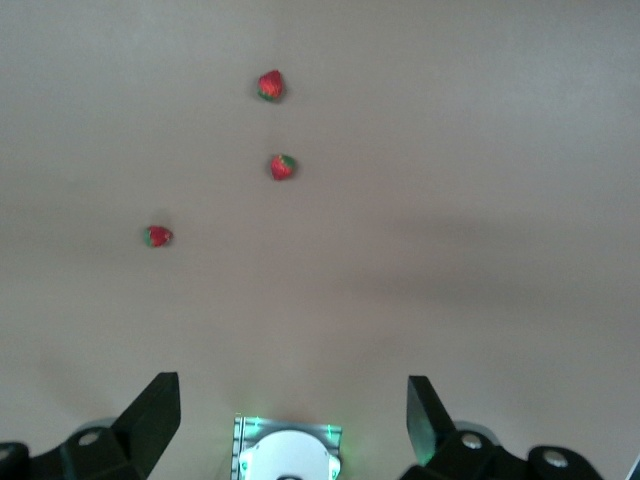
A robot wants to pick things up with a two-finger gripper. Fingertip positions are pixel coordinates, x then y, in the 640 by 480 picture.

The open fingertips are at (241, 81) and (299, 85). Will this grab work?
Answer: Yes

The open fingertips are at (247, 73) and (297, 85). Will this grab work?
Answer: Yes

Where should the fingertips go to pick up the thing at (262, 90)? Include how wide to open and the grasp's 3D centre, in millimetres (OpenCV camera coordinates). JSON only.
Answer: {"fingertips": [[246, 71], [296, 99]], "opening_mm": 71, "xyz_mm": [-66, -203, 502]}

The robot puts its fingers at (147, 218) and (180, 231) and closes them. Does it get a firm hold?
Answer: No

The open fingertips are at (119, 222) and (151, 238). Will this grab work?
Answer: No

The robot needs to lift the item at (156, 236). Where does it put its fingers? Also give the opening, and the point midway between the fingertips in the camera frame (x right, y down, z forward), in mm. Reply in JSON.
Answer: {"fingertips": [[146, 220], [171, 246]], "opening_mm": 51, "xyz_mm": [-240, -12, 569]}

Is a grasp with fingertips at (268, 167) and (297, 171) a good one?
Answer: Yes

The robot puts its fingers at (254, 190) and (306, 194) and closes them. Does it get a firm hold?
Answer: No

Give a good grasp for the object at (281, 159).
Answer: [[266, 157], [297, 175]]

